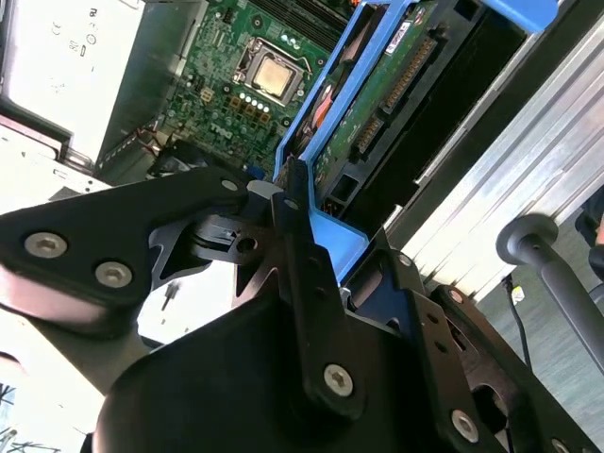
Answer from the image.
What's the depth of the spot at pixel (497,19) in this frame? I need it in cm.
approximately 10.6 cm
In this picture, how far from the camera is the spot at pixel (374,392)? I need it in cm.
approximately 7.3 cm
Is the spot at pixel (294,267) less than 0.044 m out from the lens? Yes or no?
no
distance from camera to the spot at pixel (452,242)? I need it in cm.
approximately 52.3 cm
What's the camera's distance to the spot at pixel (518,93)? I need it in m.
approximately 0.255 m
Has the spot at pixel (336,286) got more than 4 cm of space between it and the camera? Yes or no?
yes
